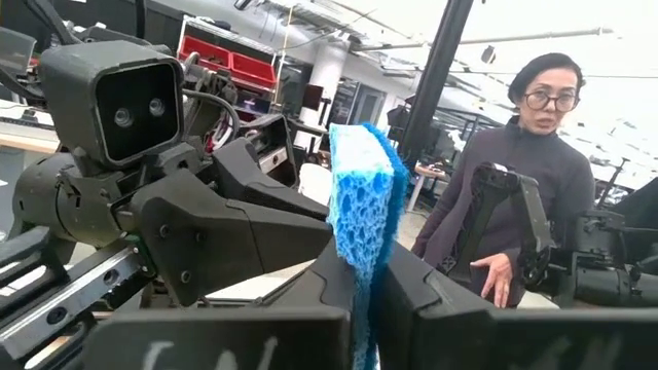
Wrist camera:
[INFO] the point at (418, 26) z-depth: 489.1 centimetres
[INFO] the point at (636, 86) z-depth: 401.6 centimetres
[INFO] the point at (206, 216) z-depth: 13.7 centimetres
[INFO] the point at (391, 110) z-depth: 551.1 centimetres
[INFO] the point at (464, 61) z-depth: 506.2 centimetres
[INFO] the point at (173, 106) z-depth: 17.4 centimetres
